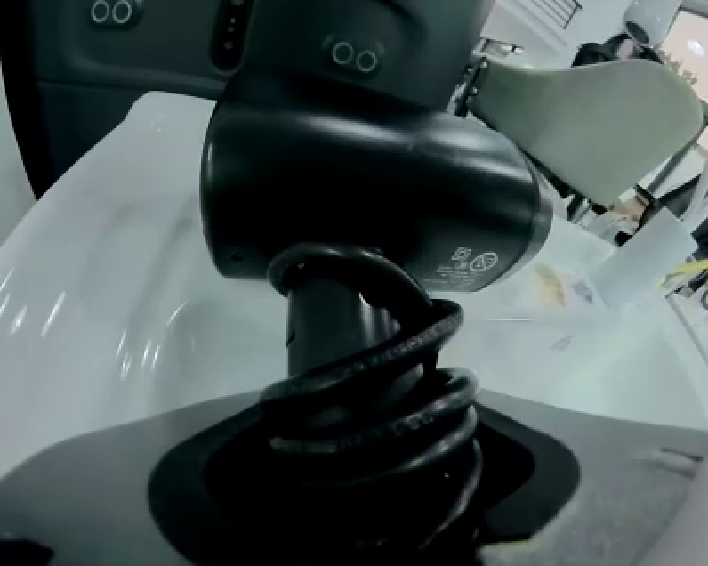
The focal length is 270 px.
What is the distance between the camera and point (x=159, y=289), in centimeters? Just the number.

9

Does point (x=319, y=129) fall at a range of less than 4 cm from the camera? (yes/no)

no

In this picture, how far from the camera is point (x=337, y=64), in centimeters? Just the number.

21

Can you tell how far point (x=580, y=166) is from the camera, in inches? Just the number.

14

